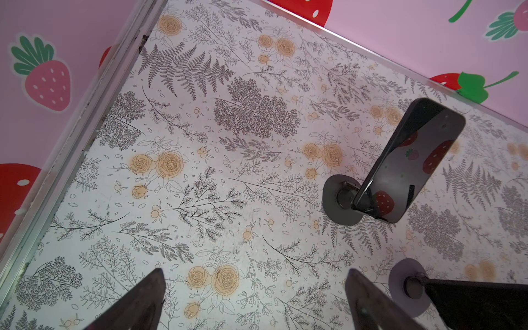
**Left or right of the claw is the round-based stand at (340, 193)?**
right

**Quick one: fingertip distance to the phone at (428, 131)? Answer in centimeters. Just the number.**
25.2

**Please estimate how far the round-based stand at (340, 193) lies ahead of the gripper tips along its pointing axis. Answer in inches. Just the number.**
8.0

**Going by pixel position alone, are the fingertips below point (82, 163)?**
yes

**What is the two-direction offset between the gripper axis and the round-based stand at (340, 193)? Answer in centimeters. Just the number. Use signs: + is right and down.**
(14.1, 8.6)

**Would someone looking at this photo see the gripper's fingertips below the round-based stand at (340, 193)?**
yes

